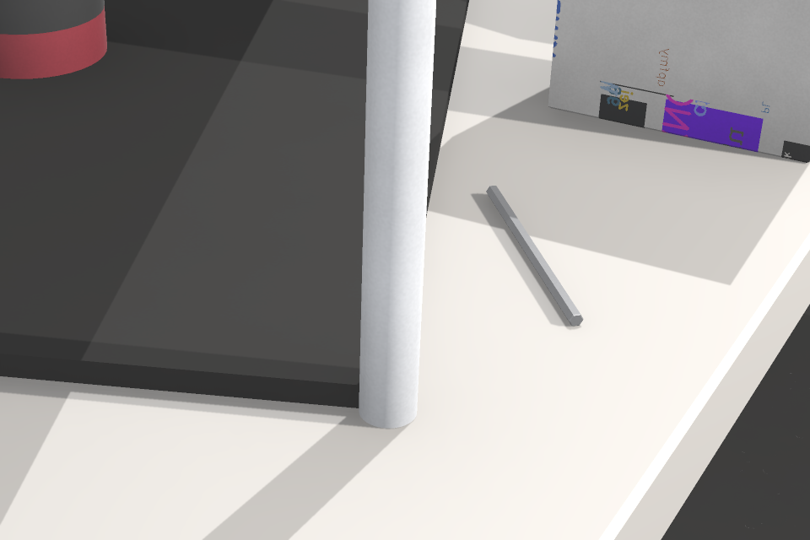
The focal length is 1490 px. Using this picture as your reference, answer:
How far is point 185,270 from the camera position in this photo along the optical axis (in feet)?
1.228

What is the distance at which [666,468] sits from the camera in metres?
0.328

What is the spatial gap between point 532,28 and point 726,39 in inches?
4.44

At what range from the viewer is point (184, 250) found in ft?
1.257

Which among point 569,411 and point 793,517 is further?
point 793,517

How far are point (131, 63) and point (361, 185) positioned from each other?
0.113 meters

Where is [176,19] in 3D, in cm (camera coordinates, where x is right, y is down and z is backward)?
(-8.0, -8.8, -52.5)

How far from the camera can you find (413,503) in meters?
0.308

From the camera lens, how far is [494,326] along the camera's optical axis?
368mm

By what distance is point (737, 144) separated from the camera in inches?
18.20

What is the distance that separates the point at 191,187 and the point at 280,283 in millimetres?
58

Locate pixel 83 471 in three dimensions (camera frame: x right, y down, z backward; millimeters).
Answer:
(-67, 42, -313)

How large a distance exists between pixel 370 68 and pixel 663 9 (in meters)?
0.187

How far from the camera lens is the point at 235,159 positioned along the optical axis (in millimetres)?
430

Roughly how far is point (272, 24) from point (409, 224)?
23.7 cm

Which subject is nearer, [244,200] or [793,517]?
[244,200]

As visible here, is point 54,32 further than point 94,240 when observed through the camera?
Yes

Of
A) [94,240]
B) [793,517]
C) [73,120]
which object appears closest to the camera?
[94,240]

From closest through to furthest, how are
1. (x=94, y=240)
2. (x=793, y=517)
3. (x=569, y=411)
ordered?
(x=569, y=411) < (x=94, y=240) < (x=793, y=517)

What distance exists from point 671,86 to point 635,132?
19 millimetres

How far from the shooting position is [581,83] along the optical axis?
476 mm

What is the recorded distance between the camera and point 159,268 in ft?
1.228

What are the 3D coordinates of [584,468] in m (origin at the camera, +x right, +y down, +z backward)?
(0.038, 0.043, -0.320)
